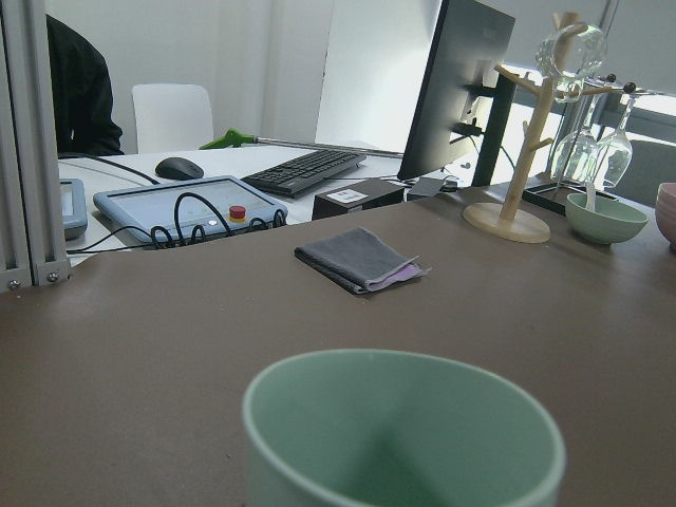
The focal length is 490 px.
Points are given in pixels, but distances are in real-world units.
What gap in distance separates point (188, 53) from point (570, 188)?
2023mm

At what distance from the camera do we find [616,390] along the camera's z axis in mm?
474

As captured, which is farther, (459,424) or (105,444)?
(105,444)

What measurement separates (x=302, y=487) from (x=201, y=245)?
1.758 ft

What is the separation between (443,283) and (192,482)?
1.299 feet

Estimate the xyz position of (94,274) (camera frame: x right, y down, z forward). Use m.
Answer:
(-0.255, 0.018, 0.513)

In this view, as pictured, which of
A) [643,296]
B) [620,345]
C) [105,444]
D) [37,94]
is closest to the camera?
[105,444]

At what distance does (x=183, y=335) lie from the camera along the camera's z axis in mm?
445

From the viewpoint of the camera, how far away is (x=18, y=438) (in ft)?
1.05

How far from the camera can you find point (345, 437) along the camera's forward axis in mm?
163

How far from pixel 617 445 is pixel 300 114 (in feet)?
7.22

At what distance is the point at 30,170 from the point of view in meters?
0.42

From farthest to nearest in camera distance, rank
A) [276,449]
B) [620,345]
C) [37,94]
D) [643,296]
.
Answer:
[643,296], [620,345], [37,94], [276,449]

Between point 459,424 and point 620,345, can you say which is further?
point 620,345

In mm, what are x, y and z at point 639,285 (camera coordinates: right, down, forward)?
(436, 42, 710)

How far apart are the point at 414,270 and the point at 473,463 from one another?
1.575 feet

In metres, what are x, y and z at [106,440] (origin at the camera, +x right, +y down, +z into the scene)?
(-0.157, 0.125, 0.331)

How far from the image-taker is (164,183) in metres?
1.06

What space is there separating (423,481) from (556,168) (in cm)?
100.6

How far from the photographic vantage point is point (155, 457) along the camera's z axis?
32.5cm

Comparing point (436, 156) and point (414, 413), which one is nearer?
point (414, 413)

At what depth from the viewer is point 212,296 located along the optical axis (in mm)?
512

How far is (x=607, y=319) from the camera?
0.60 metres
